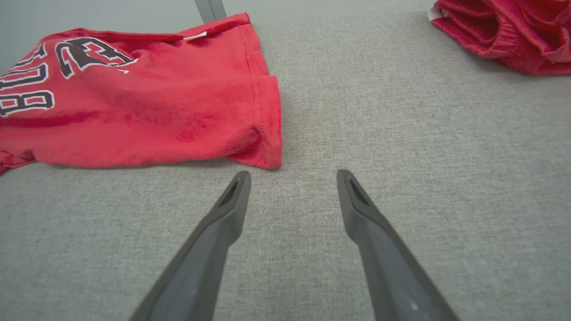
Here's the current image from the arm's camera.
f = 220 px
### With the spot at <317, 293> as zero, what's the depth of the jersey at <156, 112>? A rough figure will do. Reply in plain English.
From the camera, the jersey at <156, 112> is more distant than the spot at <317, 293> by 6 cm.

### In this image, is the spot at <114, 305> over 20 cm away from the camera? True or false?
false

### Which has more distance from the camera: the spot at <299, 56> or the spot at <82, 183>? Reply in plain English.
Comparing how far the spot at <82, 183> and the spot at <299, 56> are from the camera, the farther is the spot at <299, 56>.

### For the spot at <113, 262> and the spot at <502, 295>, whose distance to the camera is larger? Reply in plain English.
Given the spot at <113, 262> and the spot at <502, 295>, the farther one from the lens is the spot at <113, 262>.

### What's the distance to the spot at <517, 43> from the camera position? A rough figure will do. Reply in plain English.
Relative to the camera, the spot at <517, 43> sits at a depth of 15 cm.

